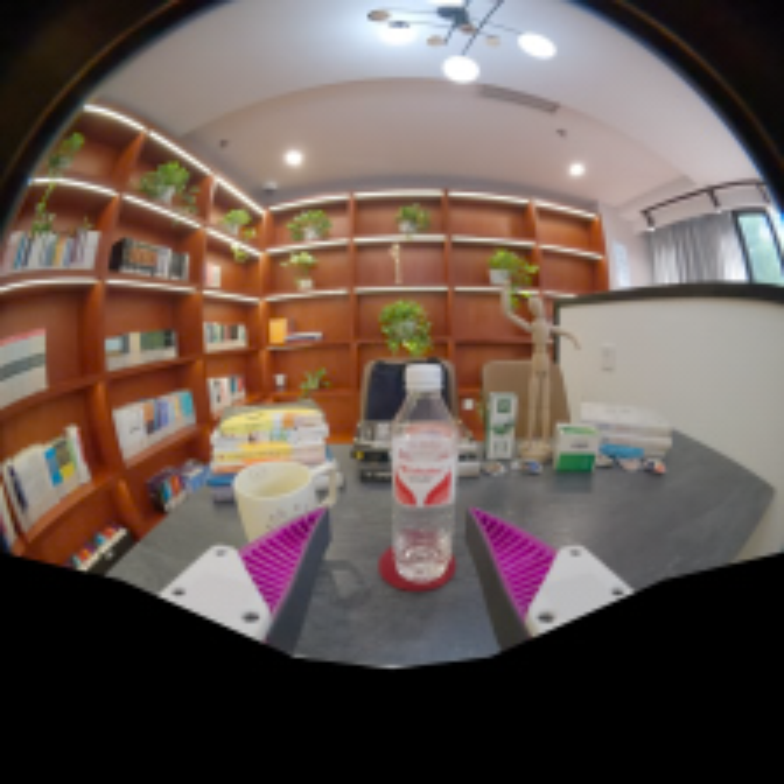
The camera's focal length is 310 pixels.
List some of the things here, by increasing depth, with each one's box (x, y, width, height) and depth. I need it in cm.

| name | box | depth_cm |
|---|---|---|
| clear plastic water bottle | [392, 364, 66, 220] | 24.8 |
| red round coaster | [378, 546, 77, 46] | 30.7 |
| white mug | [234, 462, 102, 80] | 32.6 |
| green and white box | [553, 424, 49, 48] | 48.8 |
| wooden mannequin figure | [500, 287, 81, 175] | 53.9 |
| green and white box | [486, 392, 32, 66] | 57.1 |
| black office chair | [350, 357, 108, 123] | 122.8 |
| green potted plant | [396, 203, 34, 31] | 224.6 |
| green potted plant | [287, 210, 45, 32] | 224.6 |
| green potted plant | [280, 252, 38, 38] | 237.2 |
| green potted plant | [378, 301, 52, 56] | 244.0 |
| book | [270, 318, 20, 25] | 247.8 |
| green potted plant | [301, 368, 31, 31] | 262.2 |

